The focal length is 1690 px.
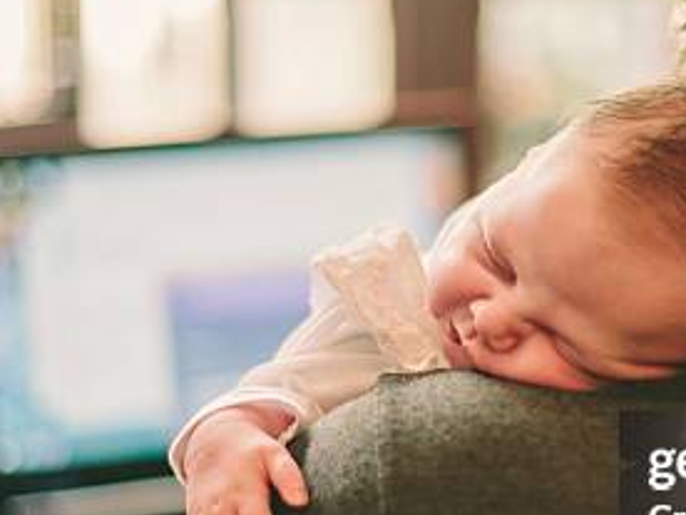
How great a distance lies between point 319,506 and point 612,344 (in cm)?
16

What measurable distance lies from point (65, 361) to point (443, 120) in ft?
1.44

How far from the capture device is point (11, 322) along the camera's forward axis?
1.47m

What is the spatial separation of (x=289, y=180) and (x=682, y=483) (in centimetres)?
90

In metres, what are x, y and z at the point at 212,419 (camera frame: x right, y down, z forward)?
(-0.07, 0.08, 0.86)

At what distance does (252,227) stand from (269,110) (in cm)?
143

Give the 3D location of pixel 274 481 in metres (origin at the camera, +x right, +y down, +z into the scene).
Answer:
(-0.03, 0.10, 0.75)

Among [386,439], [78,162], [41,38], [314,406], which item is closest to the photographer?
[386,439]

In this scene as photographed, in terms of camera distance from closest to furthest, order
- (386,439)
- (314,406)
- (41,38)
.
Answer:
1. (386,439)
2. (314,406)
3. (41,38)

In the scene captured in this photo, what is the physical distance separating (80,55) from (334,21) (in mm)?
450

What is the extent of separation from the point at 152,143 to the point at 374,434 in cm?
84

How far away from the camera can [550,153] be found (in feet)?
2.68

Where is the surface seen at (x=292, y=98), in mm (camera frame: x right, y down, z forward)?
(-88, -277, 2966)

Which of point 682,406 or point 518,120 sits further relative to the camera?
point 518,120

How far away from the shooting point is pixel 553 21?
3.04 meters

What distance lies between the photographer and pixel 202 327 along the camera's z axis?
1.55 metres

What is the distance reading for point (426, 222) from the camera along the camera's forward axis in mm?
1664

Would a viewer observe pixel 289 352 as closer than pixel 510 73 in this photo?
Yes

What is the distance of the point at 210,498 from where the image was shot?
2.60ft

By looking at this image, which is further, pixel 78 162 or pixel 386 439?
pixel 78 162

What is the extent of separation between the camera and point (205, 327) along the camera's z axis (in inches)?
61.1

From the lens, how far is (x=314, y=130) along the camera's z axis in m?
1.59

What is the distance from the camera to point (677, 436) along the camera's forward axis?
0.72m
